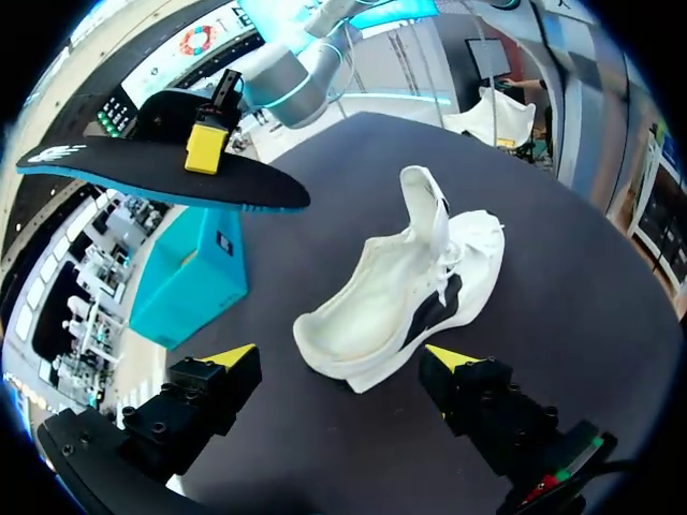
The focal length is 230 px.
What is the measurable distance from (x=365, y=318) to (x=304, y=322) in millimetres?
78

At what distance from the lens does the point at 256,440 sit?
0.237m

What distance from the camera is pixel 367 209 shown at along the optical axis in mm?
431

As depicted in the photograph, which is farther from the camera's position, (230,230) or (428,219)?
(230,230)

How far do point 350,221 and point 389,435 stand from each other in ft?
1.181

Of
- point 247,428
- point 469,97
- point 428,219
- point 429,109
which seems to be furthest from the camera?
point 429,109

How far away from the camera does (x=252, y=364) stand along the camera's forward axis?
9.3cm

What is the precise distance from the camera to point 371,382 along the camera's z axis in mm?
234

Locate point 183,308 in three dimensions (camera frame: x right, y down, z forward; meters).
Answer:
(-0.322, 0.093, 0.374)

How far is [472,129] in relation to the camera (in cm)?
110.7

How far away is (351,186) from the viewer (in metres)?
0.502

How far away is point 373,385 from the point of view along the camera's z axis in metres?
0.235

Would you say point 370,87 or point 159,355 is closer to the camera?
point 159,355

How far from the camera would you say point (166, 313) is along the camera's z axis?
0.360 metres

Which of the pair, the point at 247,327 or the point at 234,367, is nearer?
the point at 234,367

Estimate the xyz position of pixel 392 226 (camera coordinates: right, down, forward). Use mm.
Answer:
(87, -61, 379)

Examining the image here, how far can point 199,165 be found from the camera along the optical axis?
108mm

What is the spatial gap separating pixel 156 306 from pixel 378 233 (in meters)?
0.457

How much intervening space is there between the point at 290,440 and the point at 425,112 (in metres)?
3.351

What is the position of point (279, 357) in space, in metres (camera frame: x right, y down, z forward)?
(-0.093, 0.143, 0.312)

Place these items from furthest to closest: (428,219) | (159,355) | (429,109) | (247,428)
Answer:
(429,109) → (159,355) → (247,428) → (428,219)

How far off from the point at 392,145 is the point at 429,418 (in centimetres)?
61.3

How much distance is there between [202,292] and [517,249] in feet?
1.772
